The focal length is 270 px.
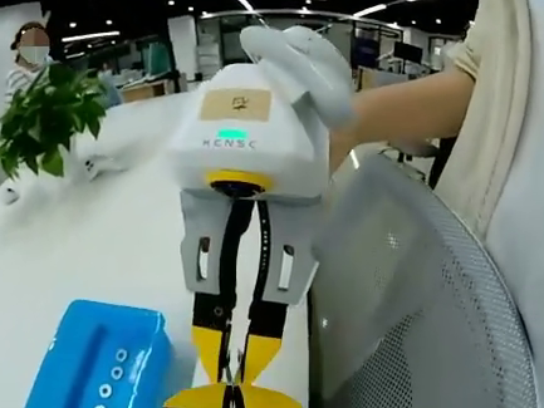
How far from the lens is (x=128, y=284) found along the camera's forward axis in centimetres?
30.3

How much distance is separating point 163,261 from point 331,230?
0.23m

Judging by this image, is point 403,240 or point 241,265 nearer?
point 403,240

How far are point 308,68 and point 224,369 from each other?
16.9 cm

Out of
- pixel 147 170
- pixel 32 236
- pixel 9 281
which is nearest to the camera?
pixel 9 281

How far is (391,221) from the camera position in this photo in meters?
0.26

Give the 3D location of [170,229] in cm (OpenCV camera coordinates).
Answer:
(-16.0, 3.7, 39.8)

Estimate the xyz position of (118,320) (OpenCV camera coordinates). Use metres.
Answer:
(-0.160, 0.118, 0.224)

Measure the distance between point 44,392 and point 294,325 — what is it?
0.910 ft

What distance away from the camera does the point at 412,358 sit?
0.604 ft

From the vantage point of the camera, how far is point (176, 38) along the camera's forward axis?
14.466 ft

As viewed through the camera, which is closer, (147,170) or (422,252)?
(422,252)

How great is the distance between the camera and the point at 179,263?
0.34m

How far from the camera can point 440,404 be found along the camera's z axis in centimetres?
13.4

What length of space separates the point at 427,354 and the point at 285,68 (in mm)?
231

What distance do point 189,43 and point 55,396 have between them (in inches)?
227.60

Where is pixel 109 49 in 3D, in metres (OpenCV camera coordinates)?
(-2.879, -3.189, 3.792)

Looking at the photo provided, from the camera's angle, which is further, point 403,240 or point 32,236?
point 32,236

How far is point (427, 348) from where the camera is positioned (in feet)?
0.58

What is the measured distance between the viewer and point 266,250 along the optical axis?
0.15 m

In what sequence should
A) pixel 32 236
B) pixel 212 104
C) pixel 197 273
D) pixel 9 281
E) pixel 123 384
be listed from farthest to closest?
pixel 32 236, pixel 9 281, pixel 123 384, pixel 197 273, pixel 212 104

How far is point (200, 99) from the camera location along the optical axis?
9.2cm

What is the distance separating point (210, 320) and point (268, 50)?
145mm
